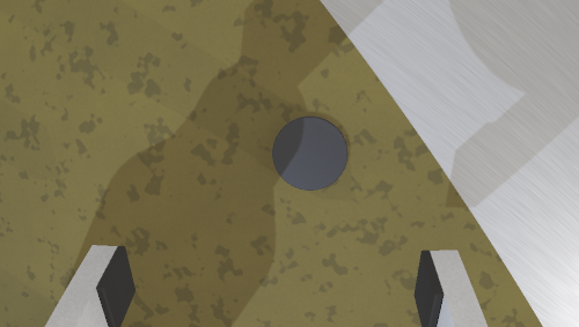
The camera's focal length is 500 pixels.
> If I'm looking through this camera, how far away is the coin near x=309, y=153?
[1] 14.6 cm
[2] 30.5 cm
[1]
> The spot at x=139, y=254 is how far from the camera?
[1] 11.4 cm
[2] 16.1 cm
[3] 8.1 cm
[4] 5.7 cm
[2]
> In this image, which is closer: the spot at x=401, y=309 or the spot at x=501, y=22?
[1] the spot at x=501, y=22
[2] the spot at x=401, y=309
[1]
